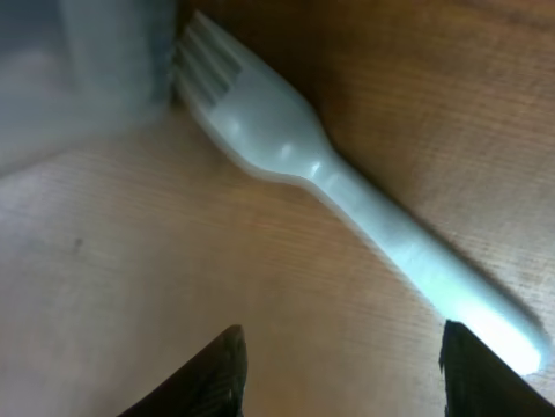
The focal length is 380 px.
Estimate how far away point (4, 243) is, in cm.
15.1
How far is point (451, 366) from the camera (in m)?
0.086
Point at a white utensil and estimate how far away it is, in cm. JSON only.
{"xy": [257, 117], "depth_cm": 11.0}
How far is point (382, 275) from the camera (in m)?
0.132
